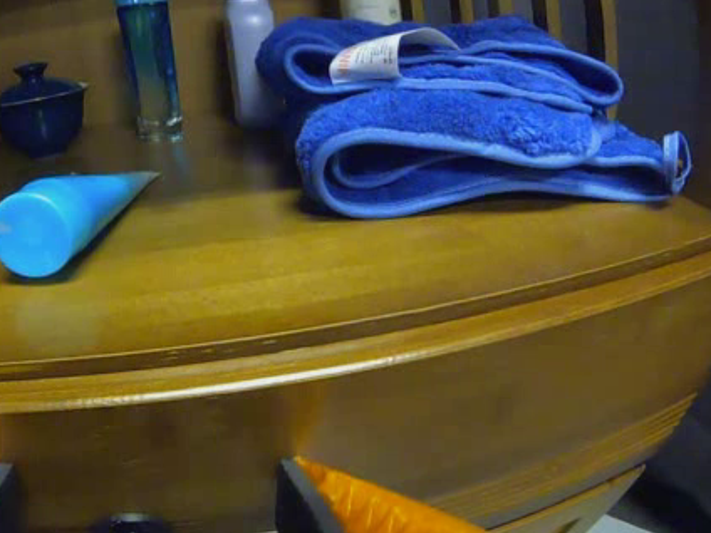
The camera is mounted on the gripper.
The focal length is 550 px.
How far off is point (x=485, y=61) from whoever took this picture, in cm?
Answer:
22.3 cm
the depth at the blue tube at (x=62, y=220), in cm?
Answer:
15.8 cm
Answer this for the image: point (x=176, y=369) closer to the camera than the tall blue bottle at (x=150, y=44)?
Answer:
Yes
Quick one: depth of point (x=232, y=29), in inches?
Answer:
13.4 in
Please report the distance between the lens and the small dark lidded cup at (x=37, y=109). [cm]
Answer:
29.6 cm
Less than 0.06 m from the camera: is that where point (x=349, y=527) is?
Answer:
No
